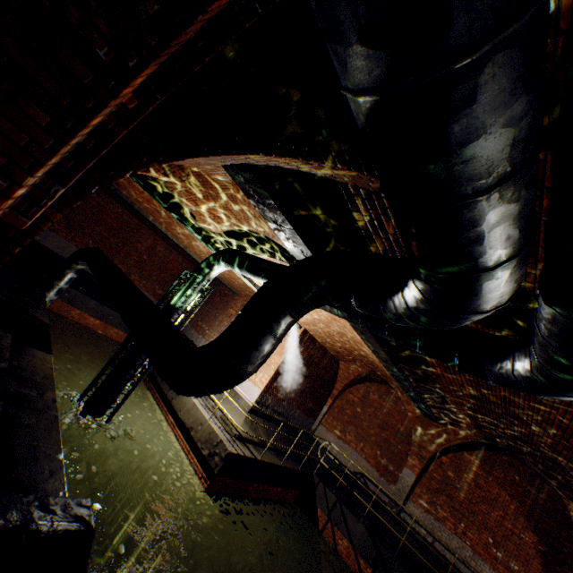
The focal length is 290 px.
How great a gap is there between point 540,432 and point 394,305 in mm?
6637

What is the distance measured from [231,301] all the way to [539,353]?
566 inches

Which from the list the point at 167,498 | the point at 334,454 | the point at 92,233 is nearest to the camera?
the point at 167,498

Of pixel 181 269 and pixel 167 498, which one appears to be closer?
pixel 167 498

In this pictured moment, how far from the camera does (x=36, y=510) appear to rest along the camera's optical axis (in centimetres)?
279

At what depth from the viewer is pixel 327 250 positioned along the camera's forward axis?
420cm

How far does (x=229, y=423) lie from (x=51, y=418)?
19.7ft

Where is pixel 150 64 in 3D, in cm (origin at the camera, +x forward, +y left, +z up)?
(144, 68, 111)

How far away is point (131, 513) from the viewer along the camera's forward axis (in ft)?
28.4

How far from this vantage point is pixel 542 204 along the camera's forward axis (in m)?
2.07

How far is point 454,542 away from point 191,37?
47.7 ft

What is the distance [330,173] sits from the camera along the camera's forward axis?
2.82 meters

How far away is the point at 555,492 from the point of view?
8867 millimetres

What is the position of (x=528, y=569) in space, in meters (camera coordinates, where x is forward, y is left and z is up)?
(8.73, -7.38, -8.63)

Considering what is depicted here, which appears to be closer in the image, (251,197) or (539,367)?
(539,367)

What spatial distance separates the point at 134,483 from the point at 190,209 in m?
8.90

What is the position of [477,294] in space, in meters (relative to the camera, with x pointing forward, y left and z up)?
(1.61, -1.07, -0.04)

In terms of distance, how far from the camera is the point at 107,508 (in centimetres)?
924

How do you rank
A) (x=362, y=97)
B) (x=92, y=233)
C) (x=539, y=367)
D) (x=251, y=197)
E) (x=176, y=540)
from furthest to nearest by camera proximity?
(x=92, y=233) → (x=176, y=540) → (x=251, y=197) → (x=539, y=367) → (x=362, y=97)

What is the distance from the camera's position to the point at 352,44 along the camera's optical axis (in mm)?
865

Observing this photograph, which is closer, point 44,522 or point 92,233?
point 44,522

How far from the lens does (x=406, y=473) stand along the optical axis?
37.5ft

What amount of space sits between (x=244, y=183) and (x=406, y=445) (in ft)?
42.6
